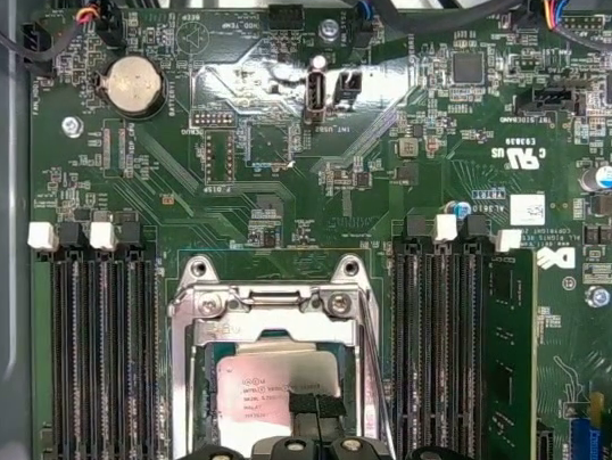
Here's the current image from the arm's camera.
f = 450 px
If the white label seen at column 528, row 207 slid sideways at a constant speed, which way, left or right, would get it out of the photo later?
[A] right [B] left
B
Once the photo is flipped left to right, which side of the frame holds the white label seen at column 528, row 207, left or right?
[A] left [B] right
A
